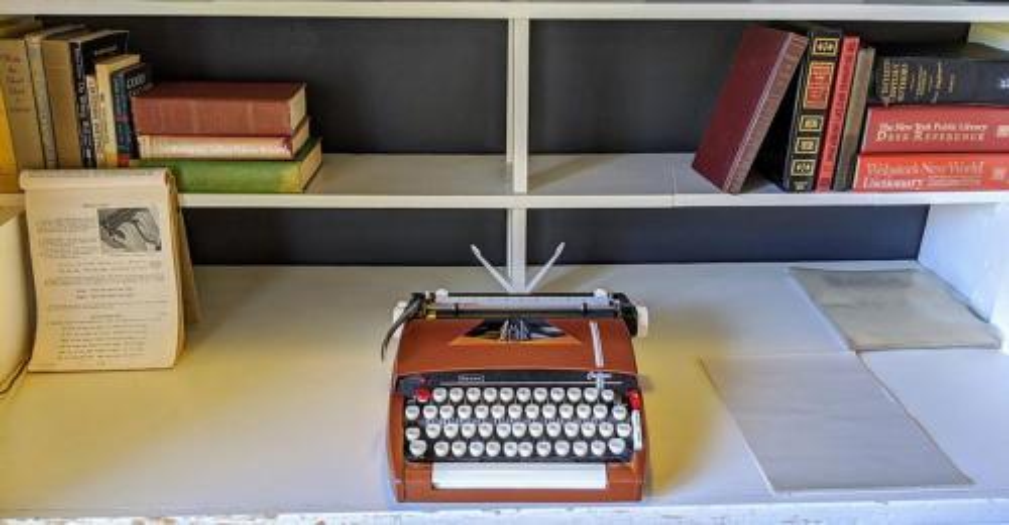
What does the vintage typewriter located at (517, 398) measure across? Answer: approx. 0.29m
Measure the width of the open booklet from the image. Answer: approx. 0.20m
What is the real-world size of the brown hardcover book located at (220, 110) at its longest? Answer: approx. 0.22m
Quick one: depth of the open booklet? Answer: approx. 1.71m
